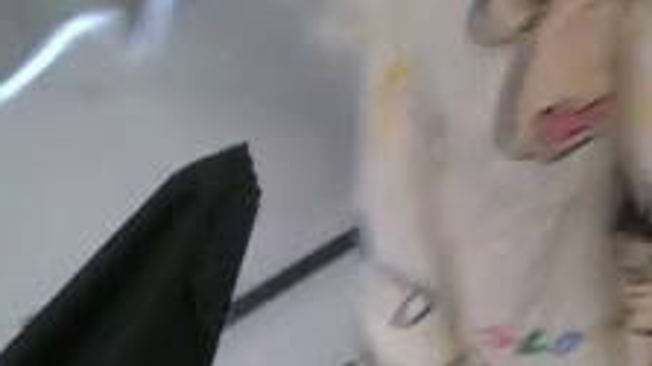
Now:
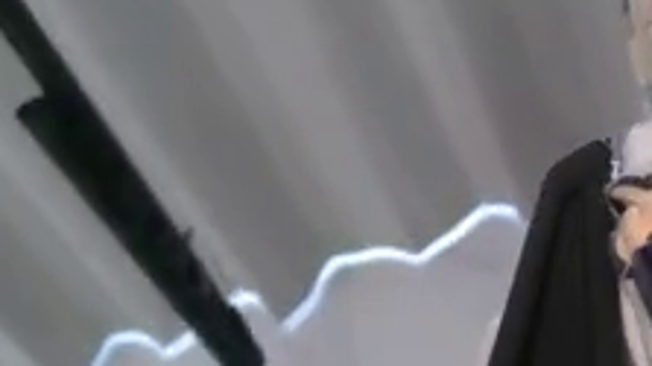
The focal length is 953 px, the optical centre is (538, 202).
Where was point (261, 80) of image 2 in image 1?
out of view
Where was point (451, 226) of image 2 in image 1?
[43, 51]
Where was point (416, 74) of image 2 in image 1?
out of view
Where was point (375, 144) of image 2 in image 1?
out of view
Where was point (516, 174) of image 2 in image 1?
out of view
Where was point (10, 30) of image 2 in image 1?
out of view
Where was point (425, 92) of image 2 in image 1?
out of view
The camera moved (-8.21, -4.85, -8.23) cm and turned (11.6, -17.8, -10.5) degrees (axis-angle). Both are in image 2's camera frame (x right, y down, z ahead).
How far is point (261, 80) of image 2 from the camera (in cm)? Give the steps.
Same point in image 1: out of view, so can't triangulate
Estimated depth ≈ 128.0 cm
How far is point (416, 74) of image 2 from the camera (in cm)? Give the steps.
Same point in image 1: out of view, so can't triangulate
Estimated depth ≈ 132.5 cm
